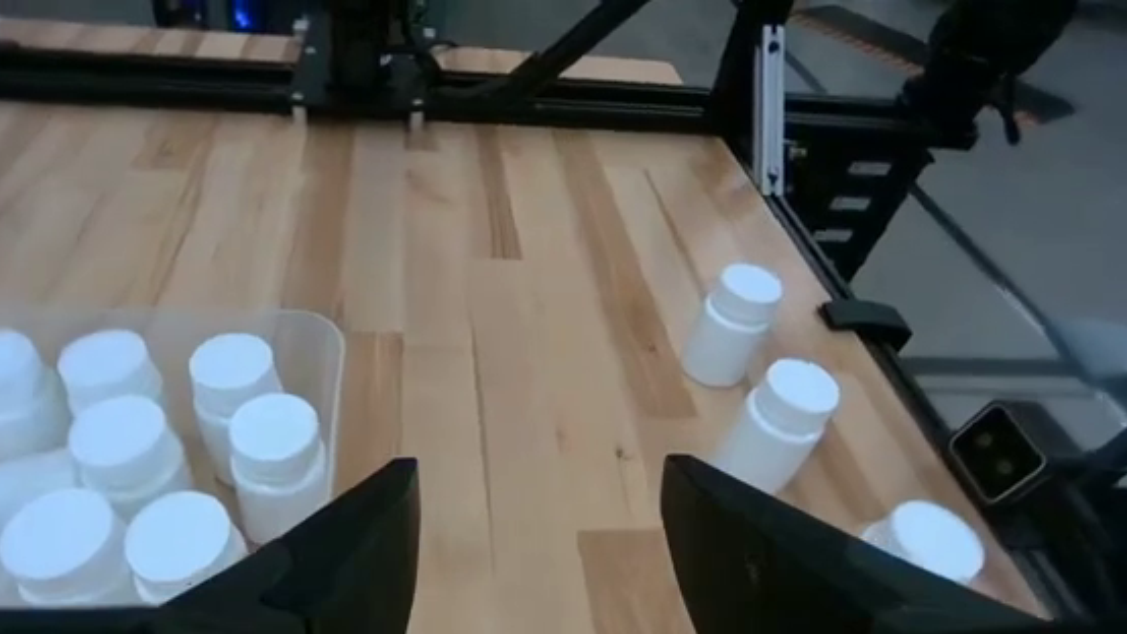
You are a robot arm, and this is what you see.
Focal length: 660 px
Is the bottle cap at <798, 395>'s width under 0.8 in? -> No
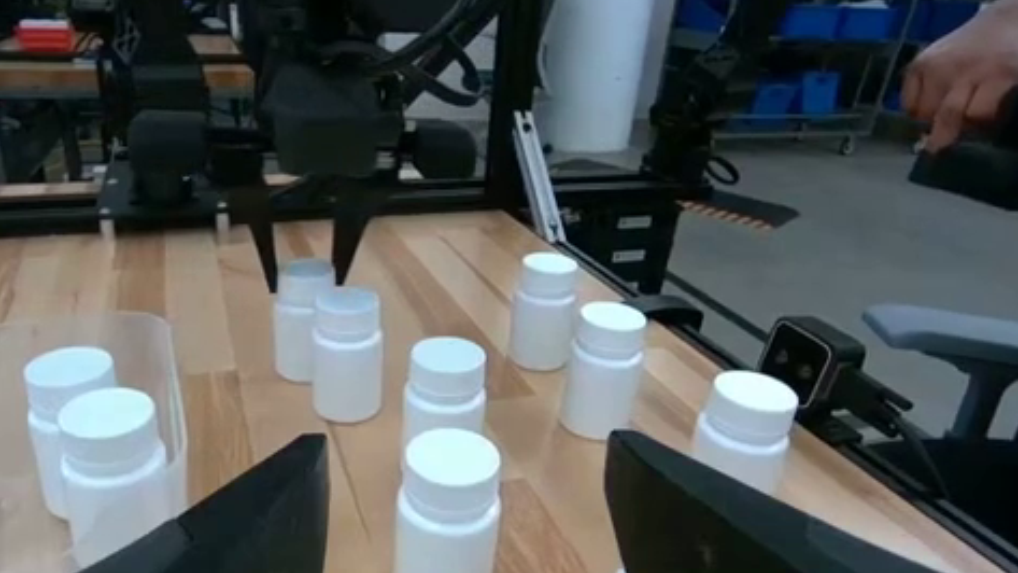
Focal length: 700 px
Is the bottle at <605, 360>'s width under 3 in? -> Yes
